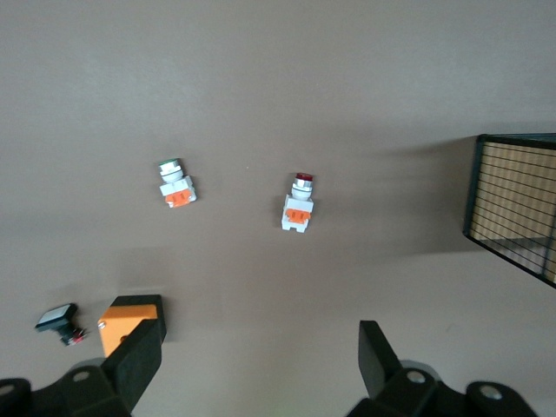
farthest of pixel (251, 231) and pixel (212, 46): Pixel (251, 231)
pixel (420, 402) distance from lens: 3.6 in
lens-to-pixel (34, 174) distance: 18.3 in
camera range to pixel (25, 118): 17.5 in
